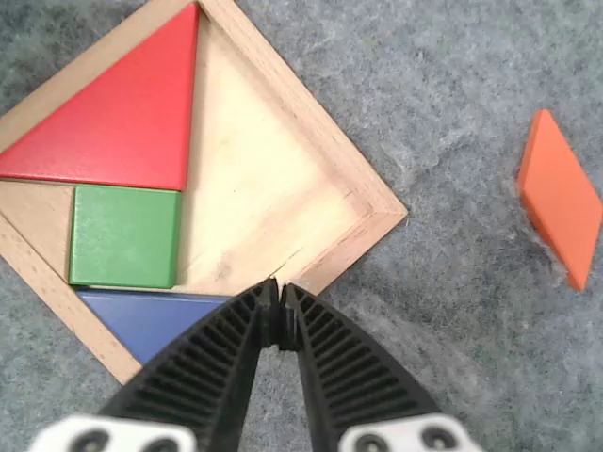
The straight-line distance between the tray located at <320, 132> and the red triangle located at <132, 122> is 71 mm.
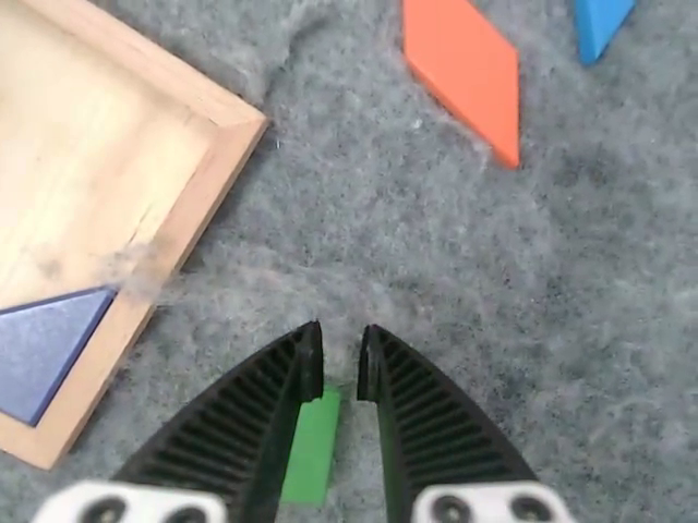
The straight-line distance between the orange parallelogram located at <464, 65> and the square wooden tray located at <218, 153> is 79 mm.
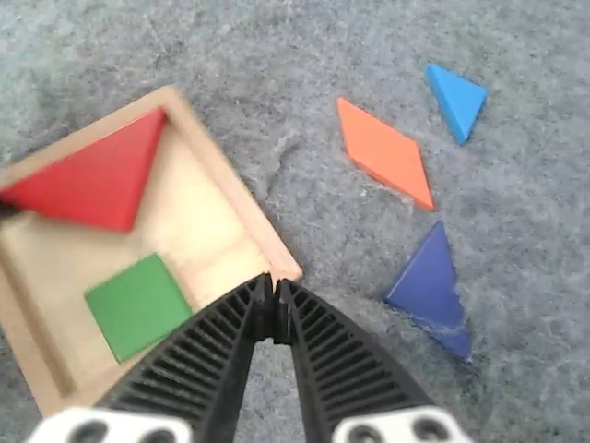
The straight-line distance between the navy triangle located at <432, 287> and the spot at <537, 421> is 71 mm.
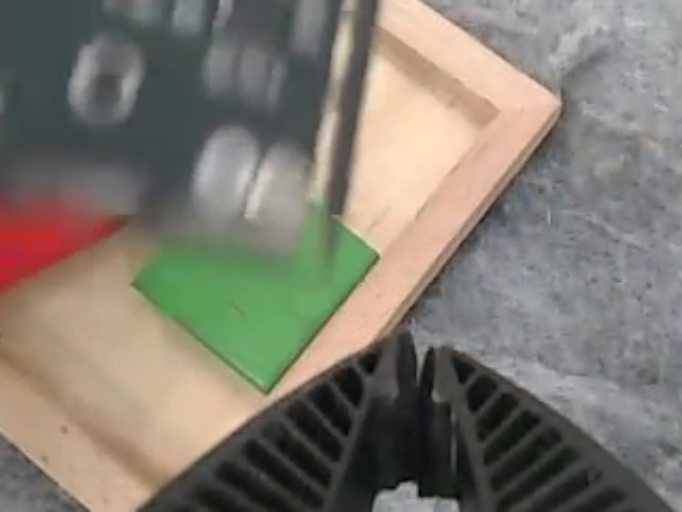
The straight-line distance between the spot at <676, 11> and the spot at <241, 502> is 161 mm.
